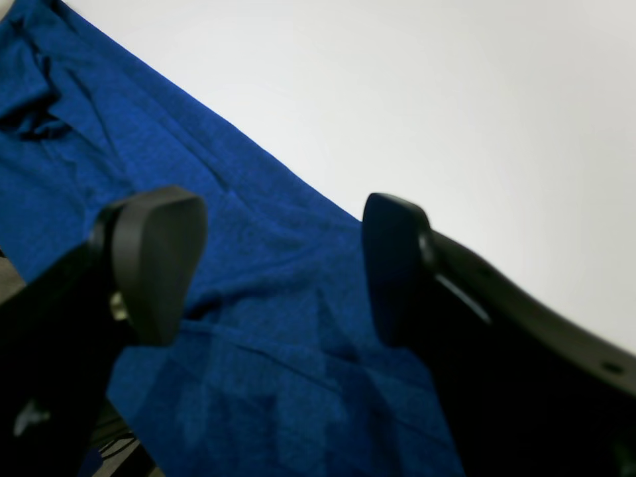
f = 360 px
range to the point at (367, 176): 228 millimeters
the point at (520, 257) camera depth: 209 millimeters
the point at (582, 187) camera distance: 216 millimeters
estimated depth of the point at (120, 99): 261 millimeters
the point at (380, 438) camera depth: 187 millimeters
